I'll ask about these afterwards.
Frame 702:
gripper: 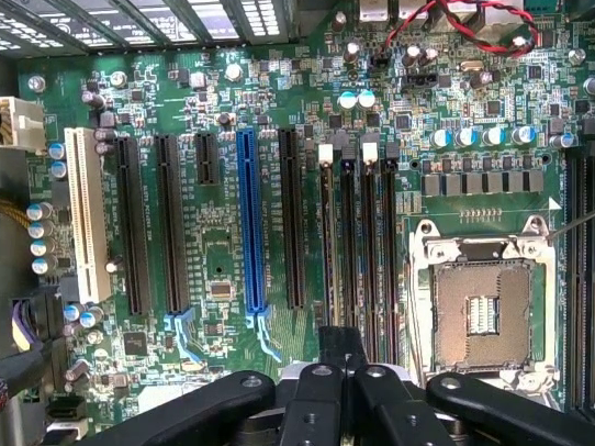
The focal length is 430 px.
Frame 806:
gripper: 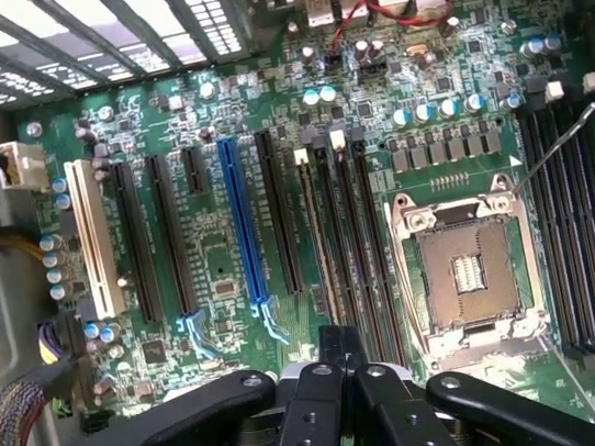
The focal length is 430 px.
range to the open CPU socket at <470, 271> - 24.0 cm
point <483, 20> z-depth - 23.3 cm
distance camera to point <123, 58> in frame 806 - 21.0 cm
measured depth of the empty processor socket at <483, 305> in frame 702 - 22.2 cm
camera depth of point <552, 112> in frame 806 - 23.3 cm
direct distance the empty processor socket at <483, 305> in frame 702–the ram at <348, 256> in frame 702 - 7.5 cm
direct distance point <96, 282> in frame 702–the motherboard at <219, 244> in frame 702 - 6.2 cm
